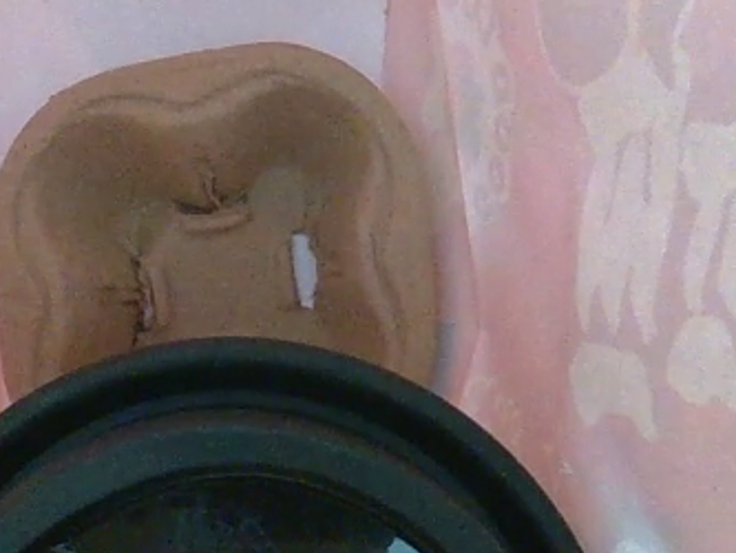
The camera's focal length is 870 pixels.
What's the depth of the surface at column 365, row 12 in this frame in inches?
Answer: Depth: 9.8 in.
What's the depth of the surface at column 372, row 523 in this frame in inches?
Answer: Depth: 3.1 in.
What's the depth of the surface at column 361, row 534 in this frame in inches?
Answer: Depth: 3.1 in.
